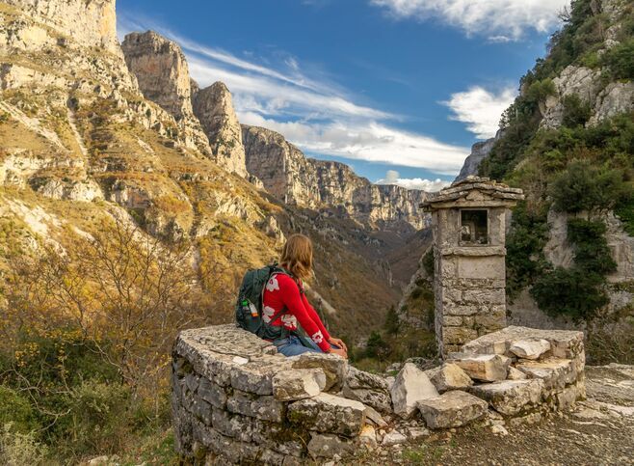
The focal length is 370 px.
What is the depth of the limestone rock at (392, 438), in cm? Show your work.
Edges: (381, 442), (406, 437)
True size: about 21.3 cm
Size in the image = sqrt((406 - 381)^2 + (442 - 437)^2) = 25 px
Depth = focal length * true size / size in the image = 370 * 21.3 / 25 = 315.2 cm
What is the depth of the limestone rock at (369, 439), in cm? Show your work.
Edges: (369, 425), (369, 450)
True size: about 20.6 cm
Size in the image = 450 - 425 = 25 px
Depth = focal length * true size / size in the image = 370 * 20.6 / 25 = 304.9 cm
